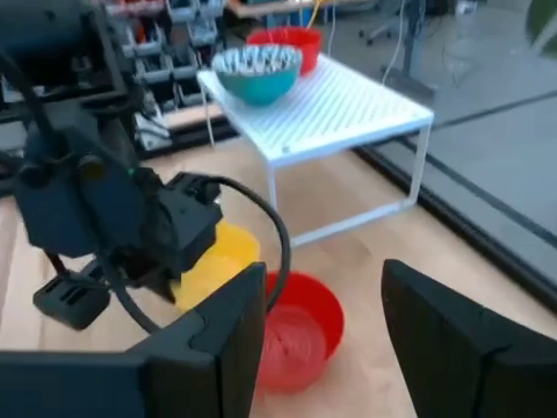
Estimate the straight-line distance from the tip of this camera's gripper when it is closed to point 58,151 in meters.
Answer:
0.155

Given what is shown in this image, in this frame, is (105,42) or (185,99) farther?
(185,99)

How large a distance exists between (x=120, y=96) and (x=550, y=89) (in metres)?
3.478

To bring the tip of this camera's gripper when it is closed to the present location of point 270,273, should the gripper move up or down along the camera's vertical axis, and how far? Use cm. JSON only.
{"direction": "down", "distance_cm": 4.8}

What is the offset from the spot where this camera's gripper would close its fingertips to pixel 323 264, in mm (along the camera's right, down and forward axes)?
(42, 48, 346)

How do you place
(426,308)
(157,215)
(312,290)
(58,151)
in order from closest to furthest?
(426,308) → (58,151) → (157,215) → (312,290)

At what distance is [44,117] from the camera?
186 mm

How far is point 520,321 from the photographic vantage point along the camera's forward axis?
372 mm

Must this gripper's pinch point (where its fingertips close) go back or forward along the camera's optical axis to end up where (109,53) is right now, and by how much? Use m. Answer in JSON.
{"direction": "forward", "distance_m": 0.123}

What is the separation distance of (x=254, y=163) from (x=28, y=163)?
0.476 m

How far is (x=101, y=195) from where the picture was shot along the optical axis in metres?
0.205

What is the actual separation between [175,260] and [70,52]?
14.8cm

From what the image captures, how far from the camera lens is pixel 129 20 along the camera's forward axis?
203.9 centimetres

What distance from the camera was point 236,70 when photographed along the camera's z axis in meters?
0.517

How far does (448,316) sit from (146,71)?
7.616 ft

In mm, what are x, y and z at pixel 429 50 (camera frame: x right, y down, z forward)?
(1486, -1553, 3644)

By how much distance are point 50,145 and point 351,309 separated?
31.8cm

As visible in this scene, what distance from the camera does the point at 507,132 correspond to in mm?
2365

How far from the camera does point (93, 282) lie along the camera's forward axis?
0.282 metres

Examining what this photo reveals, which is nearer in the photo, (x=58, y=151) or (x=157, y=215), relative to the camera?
(x=58, y=151)

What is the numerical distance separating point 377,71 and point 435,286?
11.515ft

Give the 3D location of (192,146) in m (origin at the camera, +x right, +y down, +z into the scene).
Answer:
(-0.162, -0.116, 0.707)

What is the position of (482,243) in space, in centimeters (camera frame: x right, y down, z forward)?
(24.3, 4.1, 44.1)

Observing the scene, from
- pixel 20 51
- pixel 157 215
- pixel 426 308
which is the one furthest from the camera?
pixel 157 215

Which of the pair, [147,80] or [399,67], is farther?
[399,67]

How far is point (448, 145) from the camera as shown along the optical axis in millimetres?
2289

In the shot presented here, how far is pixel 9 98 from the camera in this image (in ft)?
0.721
